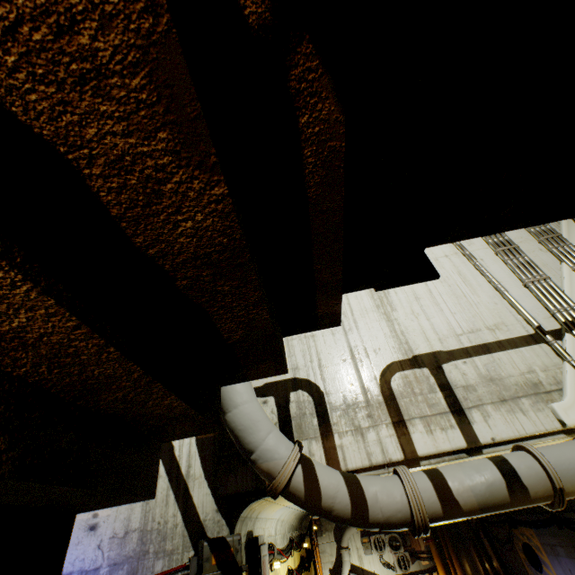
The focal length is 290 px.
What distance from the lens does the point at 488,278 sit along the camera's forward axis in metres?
5.31

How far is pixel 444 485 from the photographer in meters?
3.14

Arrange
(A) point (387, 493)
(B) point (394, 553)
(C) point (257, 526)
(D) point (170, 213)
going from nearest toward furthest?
(D) point (170, 213) → (A) point (387, 493) → (C) point (257, 526) → (B) point (394, 553)

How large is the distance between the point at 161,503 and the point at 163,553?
0.48m

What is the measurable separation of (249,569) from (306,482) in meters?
2.03

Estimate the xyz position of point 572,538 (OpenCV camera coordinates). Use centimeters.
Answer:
(855, 753, 862)

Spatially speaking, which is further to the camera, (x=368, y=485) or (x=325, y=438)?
(x=325, y=438)

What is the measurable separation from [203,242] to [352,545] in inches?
874

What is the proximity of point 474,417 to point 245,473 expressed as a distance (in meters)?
3.28

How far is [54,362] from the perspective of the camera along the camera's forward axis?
0.80 meters

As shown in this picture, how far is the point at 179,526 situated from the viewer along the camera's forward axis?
3.48 m

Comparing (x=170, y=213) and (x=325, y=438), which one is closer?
(x=170, y=213)

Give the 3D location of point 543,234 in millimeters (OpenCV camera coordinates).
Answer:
(5116, -1052, 5754)

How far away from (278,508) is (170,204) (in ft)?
21.3

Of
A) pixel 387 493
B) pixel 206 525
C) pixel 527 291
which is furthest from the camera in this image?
pixel 527 291

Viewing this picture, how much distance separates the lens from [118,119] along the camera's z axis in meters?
0.59

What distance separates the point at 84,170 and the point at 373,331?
4.94m

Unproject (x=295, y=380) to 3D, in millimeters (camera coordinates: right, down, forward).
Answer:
(125, 1519, 4695)

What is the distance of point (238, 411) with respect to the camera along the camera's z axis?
3.50m

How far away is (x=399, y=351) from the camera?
4.77 meters

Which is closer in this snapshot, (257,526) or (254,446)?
(254,446)

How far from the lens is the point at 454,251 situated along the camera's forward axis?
597 cm

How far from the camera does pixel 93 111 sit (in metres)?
0.58
